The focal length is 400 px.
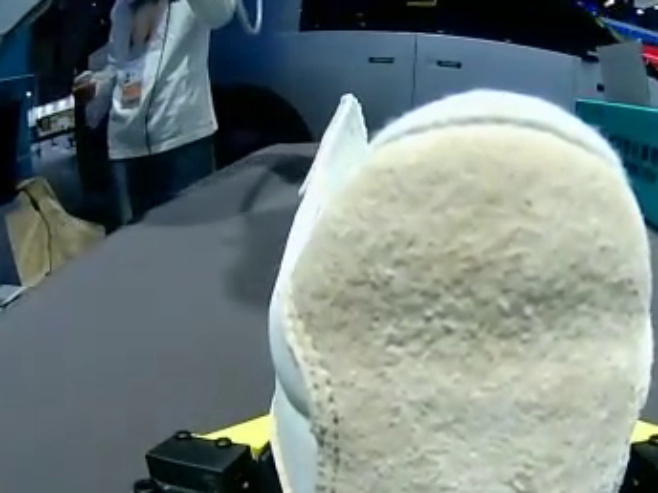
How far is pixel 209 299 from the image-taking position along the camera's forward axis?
0.263 metres

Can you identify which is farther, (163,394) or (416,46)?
(416,46)

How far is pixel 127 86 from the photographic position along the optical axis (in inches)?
43.45

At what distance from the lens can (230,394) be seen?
6.92 inches

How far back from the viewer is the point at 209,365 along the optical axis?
0.645ft

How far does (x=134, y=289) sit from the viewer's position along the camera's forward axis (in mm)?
282

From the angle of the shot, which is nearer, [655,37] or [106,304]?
[106,304]

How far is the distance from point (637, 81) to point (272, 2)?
256.1cm

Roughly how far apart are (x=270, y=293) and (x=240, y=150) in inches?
100.88

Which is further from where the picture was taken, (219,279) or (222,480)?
(219,279)

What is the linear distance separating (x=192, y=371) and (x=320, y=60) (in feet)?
8.491

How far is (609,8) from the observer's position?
3927 mm

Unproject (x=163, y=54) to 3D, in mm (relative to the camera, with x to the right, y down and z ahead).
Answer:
(-541, -572, 1074)

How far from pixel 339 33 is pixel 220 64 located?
0.862 m

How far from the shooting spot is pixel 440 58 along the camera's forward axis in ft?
7.534

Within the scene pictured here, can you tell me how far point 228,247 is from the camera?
349mm

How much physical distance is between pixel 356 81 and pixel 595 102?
2120 millimetres

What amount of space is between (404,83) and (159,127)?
1708mm

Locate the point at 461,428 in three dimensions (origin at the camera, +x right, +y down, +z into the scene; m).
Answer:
(0.017, 0.025, 0.048)

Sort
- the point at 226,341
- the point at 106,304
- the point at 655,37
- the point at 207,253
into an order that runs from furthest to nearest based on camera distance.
the point at 655,37 → the point at 207,253 → the point at 106,304 → the point at 226,341

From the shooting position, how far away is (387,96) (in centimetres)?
243.5

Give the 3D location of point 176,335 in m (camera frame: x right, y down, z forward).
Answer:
(-0.092, 0.049, 0.224)

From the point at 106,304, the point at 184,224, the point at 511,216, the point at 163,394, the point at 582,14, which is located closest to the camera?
the point at 511,216
